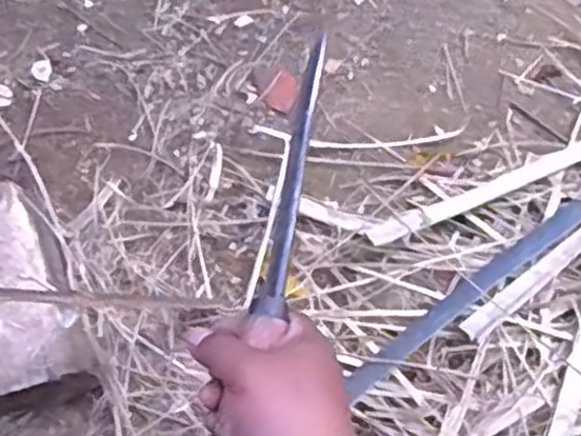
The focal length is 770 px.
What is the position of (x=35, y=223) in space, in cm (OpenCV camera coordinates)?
(-30.4, 0.9, 92.7)

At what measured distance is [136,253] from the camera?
103.8cm

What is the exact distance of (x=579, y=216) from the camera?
1.056 m

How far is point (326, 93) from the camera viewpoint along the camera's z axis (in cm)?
119.7

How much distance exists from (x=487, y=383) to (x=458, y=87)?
49.7 cm

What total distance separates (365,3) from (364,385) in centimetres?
68.8

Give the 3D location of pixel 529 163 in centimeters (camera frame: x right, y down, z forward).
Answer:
(35.3, -7.7, 113.1)

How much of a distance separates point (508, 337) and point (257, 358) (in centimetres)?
62.7

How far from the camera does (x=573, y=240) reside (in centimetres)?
103.2

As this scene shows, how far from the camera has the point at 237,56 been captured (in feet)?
4.044

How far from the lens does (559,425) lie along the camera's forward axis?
866 millimetres

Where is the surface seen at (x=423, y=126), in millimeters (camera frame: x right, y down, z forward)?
(202, -134, 1171)

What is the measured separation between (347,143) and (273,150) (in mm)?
116

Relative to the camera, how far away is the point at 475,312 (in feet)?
3.156

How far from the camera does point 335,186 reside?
3.654 ft

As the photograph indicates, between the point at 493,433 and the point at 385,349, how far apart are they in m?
0.165

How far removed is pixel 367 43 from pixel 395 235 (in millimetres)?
383

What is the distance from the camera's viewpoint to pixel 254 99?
1187 mm
